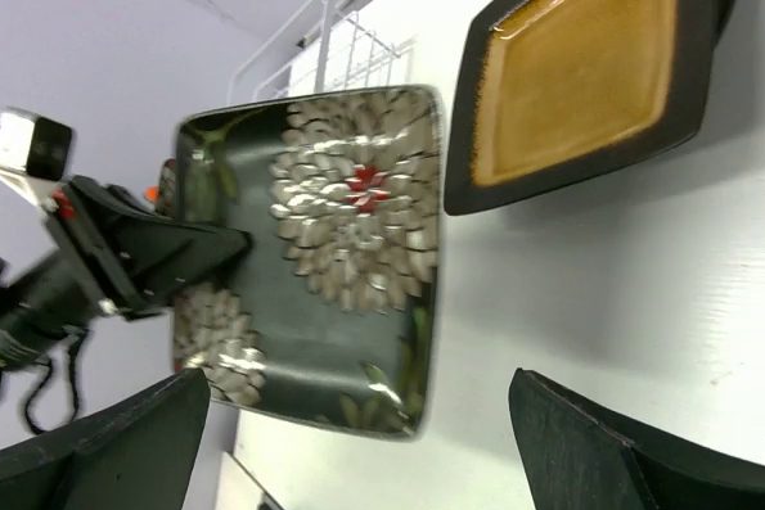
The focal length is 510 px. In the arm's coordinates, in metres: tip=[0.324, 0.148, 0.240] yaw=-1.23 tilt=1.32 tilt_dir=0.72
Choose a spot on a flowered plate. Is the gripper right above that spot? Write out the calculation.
Flowered plate: pixel (323, 246)
Going straight down, the gripper lands at: (718, 403)
Error right in the image ≈ -0.119 m
Error up in the image ≈ 0.092 m
Image right, in the arm's axes = (cos(yaw), sin(yaw)) = (cos(-1.23), sin(-1.23)) = (0.334, -0.942)
Image up, in the arm's axes = (-sin(yaw), cos(yaw)) = (0.942, 0.334)
Move = error right × image right + error up × image up = -0.119 × (0.334, -0.942) + 0.092 × (0.942, 0.334) = (0.047, 0.143) m
Goal = tip + move = (0.324, 0.148) + (0.047, 0.143) = (0.371, 0.291) m
Distance to move = √(0.047² + 0.143²) = 0.151 m
Lined up (within 0.02 m)? 0.151 ≥ 0.02, so no
